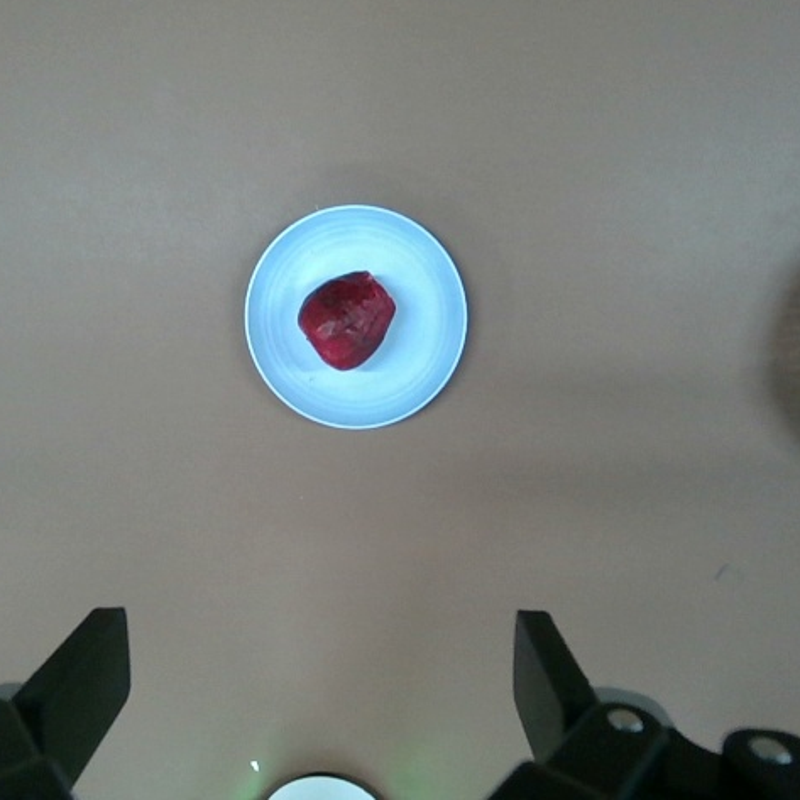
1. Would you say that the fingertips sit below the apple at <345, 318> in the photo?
Yes.
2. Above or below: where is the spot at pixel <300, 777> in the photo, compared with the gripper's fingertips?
In the photo, the spot at pixel <300, 777> is below the gripper's fingertips.
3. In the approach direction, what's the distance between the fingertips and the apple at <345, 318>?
0.384 m ahead.
